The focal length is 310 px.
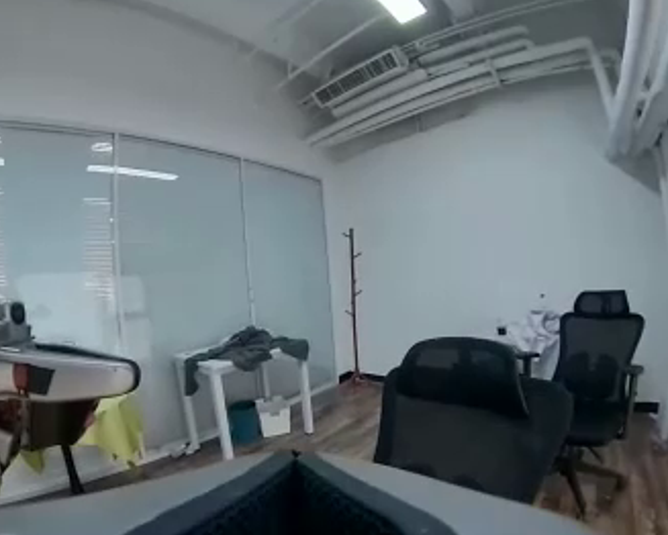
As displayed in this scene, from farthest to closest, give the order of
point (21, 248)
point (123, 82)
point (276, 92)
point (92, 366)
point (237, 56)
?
point (276, 92)
point (237, 56)
point (123, 82)
point (21, 248)
point (92, 366)

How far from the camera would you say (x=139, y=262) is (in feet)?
6.160

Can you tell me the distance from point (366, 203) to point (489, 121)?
4.697ft

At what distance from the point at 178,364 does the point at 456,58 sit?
10.437 feet

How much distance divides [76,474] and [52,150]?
6.407 ft

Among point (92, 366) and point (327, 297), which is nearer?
point (92, 366)

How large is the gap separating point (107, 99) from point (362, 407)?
10.639 ft

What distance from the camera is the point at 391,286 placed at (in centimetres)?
312.5

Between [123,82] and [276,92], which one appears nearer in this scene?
[123,82]

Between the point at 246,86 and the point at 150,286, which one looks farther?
the point at 246,86

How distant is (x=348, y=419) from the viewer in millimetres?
2406

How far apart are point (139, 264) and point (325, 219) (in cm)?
201.8

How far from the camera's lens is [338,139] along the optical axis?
10.253 feet

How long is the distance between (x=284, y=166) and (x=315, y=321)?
1594mm

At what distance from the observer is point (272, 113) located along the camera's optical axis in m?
2.909

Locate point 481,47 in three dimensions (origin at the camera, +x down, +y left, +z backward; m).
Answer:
(-1.738, -1.181, -2.121)

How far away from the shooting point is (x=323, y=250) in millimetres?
3326

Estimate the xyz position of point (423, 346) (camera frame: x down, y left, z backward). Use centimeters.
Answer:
(20.8, -24.6, -80.8)

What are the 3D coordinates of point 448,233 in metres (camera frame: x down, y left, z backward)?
(-0.316, -1.046, -2.789)

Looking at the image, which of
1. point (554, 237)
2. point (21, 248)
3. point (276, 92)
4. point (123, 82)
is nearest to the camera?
point (21, 248)

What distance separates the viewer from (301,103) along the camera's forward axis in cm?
319.2

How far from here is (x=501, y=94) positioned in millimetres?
2468

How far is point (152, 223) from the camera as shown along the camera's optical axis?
1.965m
